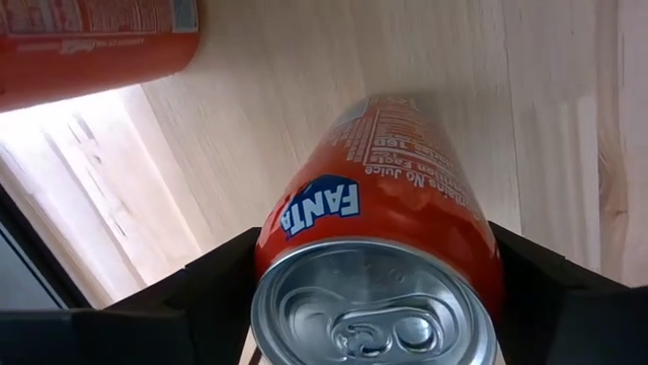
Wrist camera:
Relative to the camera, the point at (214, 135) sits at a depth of 19.6 centimeters.
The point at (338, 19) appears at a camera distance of 15.6 centimeters.
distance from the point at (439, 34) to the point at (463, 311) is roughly 12.6 centimeters
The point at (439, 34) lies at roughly 15.0 centimeters from the camera.
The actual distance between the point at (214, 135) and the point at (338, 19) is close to 9.7 centimeters.
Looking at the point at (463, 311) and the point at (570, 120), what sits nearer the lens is the point at (463, 311).
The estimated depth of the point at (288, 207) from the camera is 8.2 centimeters.
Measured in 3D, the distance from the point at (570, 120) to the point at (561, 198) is 5.2 centimeters.
